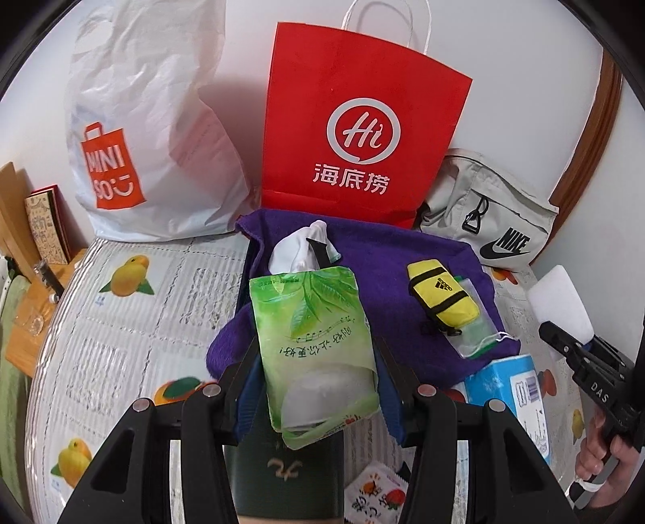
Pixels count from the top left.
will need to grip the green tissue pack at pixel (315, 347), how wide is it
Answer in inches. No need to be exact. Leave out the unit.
2
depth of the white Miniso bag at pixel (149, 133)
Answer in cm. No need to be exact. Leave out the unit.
15
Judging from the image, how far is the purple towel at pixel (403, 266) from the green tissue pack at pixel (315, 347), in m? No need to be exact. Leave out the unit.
0.27
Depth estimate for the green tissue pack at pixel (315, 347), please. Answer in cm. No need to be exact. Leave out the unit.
10
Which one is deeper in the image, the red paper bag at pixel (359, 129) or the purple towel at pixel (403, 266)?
purple towel
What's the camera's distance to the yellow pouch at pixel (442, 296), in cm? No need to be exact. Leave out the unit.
27
